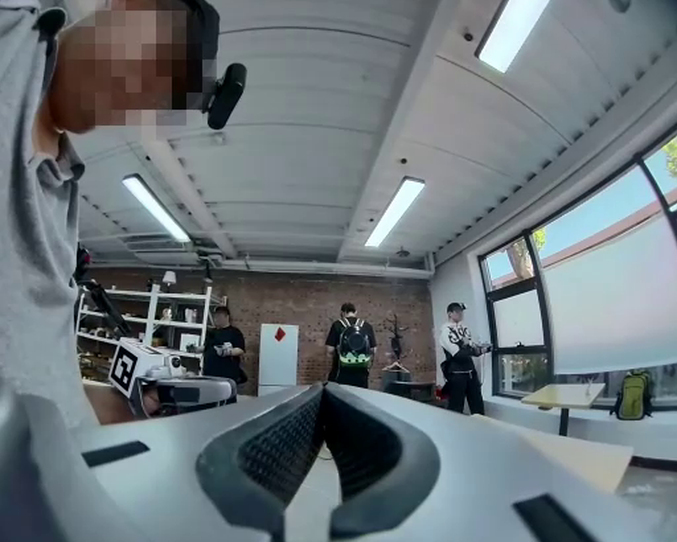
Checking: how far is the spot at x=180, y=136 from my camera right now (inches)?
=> 50.3 in
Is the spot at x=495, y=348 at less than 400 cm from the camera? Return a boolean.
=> true
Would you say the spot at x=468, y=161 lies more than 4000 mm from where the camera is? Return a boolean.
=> false
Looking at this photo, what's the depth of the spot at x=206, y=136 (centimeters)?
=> 134.9 cm
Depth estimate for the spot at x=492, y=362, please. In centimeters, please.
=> 234.5 cm
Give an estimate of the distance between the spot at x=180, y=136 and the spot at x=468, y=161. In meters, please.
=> 2.617 m
